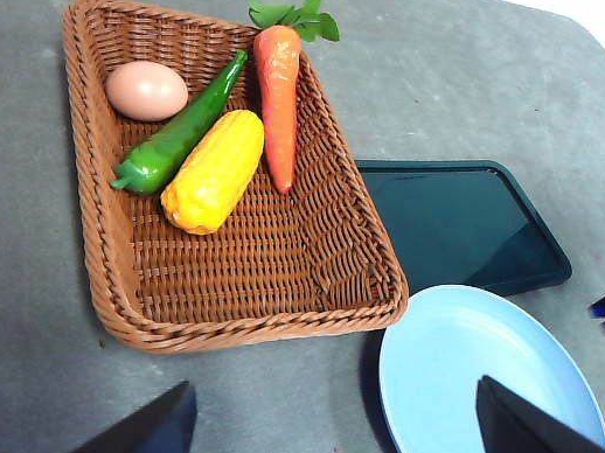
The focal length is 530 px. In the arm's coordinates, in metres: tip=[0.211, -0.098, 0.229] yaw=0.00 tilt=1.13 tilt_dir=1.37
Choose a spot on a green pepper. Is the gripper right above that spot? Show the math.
Green pepper: at (179, 136)
Spot straight below the gripper: below the image
Offset right in the image: about -0.065 m
Offset up in the image: about 0.271 m
Image right, in the arm's axes = (cos(yaw), sin(yaw)) = (cos(0.00), sin(0.00)) = (1.000, 0.000)
Image up, in the arm's axes = (-sin(yaw), cos(yaw)) = (0.000, 1.000)
Move = offset right * image right + offset up * image up = -0.065 * (1.000, 0.000) + 0.271 * (0.000, 1.000) = (-0.065, 0.271) m
New position = tip + move = (0.211, -0.098) + (-0.065, 0.271) = (0.146, 0.173) m
Length of the move = sqrt((-0.065)^2 + 0.271^2) = 0.279 m
Lined up (within 0.02 m)? 0.279 >= 0.02, so no
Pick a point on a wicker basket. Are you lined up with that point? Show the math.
Wicker basket: at (307, 283)
Spot straight below the gripper: below the image
Offset right in the image: about 0.051 m
Offset up in the image: about 0.200 m
Image right, in the arm's axes = (cos(yaw), sin(yaw)) = (cos(0.00), sin(0.00)) = (1.000, 0.000)
Image up, in the arm's axes = (-sin(yaw), cos(yaw)) = (0.000, 1.000)
Move = offset right * image right + offset up * image up = 0.051 * (1.000, 0.000) + 0.200 * (0.000, 1.000) = (0.051, 0.200) m
New position = tip + move = (0.211, -0.098) + (0.051, 0.200) = (0.262, 0.102) m
Length of the move = sqrt(0.051^2 + 0.200^2) = 0.206 m
Lined up (within 0.02 m)? 0.206 >= 0.02, so no
